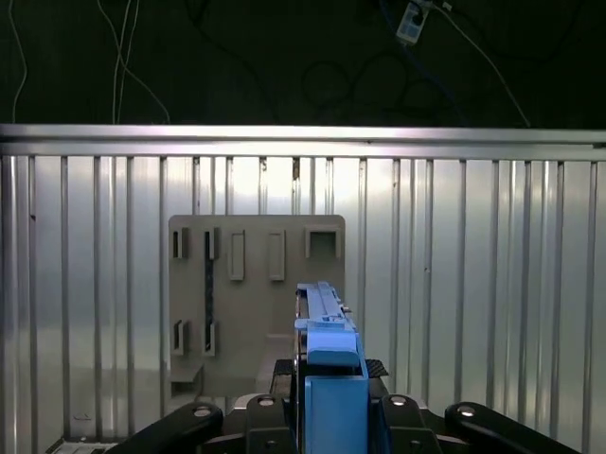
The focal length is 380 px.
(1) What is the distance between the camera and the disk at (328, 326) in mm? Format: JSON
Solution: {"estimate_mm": 144}
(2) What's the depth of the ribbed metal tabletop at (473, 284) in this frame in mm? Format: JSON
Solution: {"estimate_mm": 450}
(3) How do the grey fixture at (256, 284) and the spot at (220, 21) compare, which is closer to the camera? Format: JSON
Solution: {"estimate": "grey fixture at (256, 284)"}
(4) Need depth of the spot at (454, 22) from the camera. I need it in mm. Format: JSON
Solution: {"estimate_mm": 1237}
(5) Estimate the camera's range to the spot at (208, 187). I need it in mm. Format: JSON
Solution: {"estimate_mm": 447}
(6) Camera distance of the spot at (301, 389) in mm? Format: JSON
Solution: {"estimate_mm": 130}
